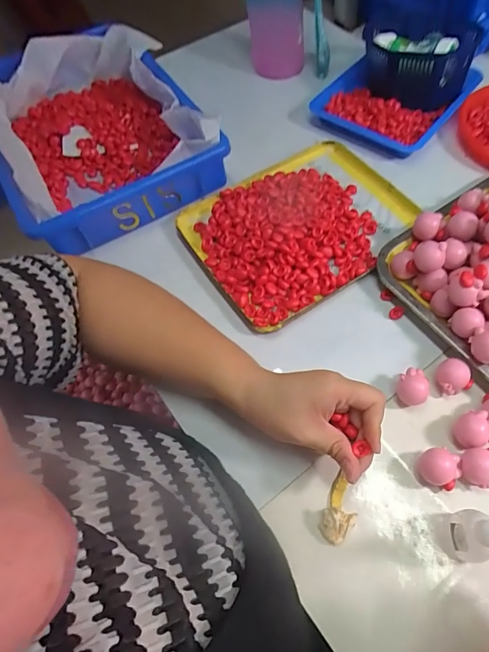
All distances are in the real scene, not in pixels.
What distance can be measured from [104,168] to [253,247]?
0.27 metres

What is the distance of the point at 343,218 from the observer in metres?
0.47

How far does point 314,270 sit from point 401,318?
10.6cm

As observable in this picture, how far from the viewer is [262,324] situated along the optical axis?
16.44 inches

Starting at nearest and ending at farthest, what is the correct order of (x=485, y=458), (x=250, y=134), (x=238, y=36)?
(x=485, y=458), (x=250, y=134), (x=238, y=36)

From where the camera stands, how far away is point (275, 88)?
0.66 metres

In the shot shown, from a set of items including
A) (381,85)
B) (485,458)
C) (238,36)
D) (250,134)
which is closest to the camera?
(485,458)

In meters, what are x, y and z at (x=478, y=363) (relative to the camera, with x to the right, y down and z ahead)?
(0.219, 0.035, 0.346)

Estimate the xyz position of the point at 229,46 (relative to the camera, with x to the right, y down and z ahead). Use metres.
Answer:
(-0.019, -0.491, 0.740)

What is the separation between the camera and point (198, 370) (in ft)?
1.14

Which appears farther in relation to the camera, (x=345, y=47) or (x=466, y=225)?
(x=345, y=47)

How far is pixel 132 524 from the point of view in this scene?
252 millimetres

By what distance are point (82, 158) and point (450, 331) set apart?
0.53 m

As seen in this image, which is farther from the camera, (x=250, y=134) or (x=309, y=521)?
(x=250, y=134)

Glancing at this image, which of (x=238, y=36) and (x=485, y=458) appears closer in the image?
(x=485, y=458)

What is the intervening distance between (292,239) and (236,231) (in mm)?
67

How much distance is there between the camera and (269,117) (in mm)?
635

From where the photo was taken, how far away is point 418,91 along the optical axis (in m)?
0.56

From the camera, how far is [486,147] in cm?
50.2

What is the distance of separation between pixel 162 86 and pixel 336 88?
25.1 cm

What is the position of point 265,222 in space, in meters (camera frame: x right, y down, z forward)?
(0.028, -0.118, 0.470)

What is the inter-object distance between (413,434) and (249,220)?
0.964ft

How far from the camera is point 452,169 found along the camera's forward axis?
0.51 meters
